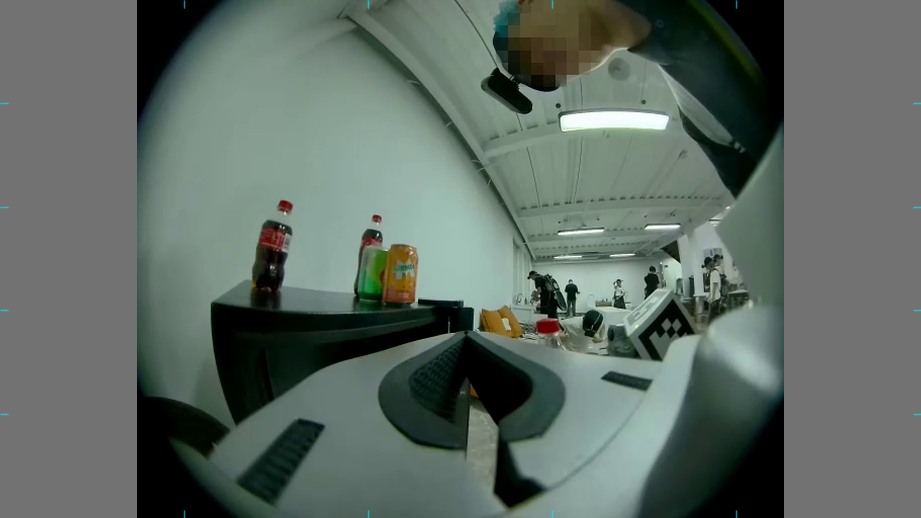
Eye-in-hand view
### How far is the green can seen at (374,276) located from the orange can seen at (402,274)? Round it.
7 cm.

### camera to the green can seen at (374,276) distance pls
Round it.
28 cm.

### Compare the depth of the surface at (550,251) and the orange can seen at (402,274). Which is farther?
The surface at (550,251).

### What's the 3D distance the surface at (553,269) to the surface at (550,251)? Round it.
73 cm.

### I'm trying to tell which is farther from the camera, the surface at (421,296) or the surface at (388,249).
The surface at (421,296).

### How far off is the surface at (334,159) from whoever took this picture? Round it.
51 cm.

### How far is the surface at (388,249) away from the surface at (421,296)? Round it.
75 cm.

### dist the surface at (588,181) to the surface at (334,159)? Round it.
317 cm.

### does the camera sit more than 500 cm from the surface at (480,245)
No.

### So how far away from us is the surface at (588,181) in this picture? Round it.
197 cm.

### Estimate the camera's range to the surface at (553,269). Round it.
509 cm.

